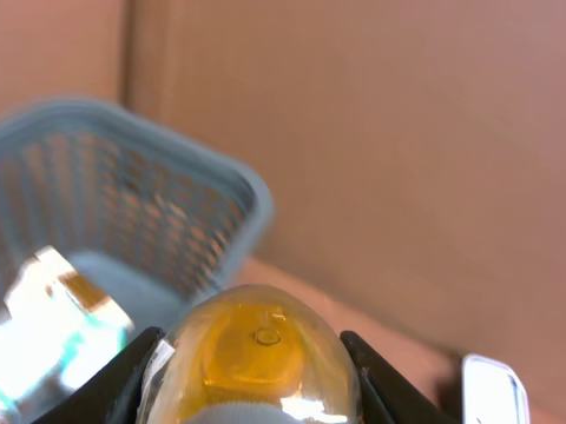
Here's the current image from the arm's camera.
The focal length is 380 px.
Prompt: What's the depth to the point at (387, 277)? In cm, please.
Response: roughly 66.0 centimetres

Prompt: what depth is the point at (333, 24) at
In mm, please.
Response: roughly 485 millimetres

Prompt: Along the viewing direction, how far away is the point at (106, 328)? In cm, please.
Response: roughly 47.8 centimetres

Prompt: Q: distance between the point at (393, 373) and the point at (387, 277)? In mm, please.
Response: roughly 613 millimetres

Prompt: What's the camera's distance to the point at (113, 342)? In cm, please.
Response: roughly 41.3 centimetres

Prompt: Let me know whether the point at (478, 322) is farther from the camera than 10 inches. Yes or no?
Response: yes

